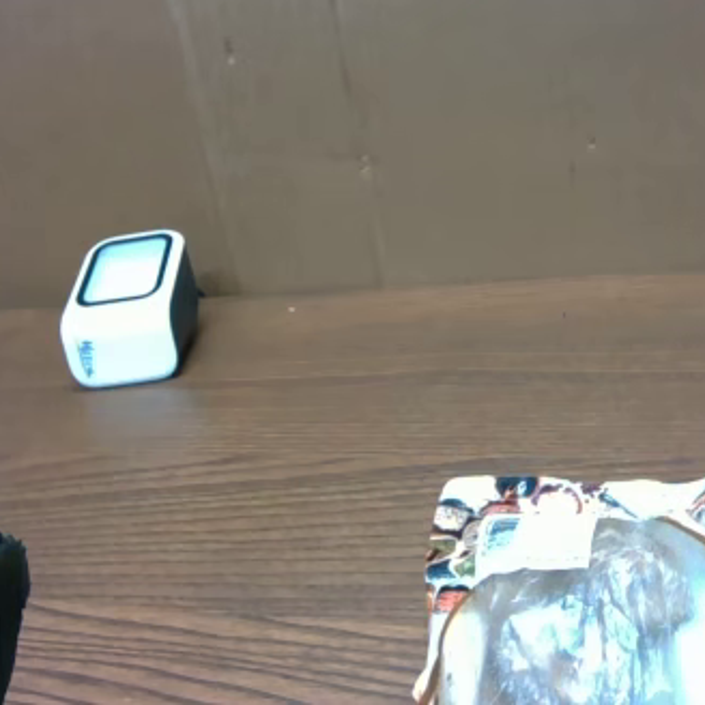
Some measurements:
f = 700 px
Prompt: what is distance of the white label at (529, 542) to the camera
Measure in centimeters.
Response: 27.7 centimetres.

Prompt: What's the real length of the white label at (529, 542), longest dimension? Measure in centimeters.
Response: 4.5 centimetres.

